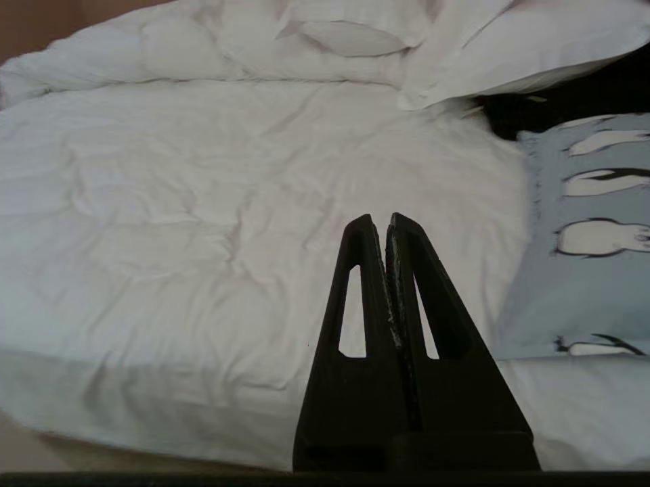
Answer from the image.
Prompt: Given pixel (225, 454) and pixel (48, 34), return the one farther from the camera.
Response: Pixel (48, 34).

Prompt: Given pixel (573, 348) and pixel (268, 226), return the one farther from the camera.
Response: Pixel (268, 226).

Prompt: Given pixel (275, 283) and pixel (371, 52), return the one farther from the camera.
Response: Pixel (371, 52).

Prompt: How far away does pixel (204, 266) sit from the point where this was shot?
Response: 0.78 meters.

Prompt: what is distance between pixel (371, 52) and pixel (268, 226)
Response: 0.73 meters.

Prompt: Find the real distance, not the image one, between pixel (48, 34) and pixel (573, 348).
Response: 3.10 meters.

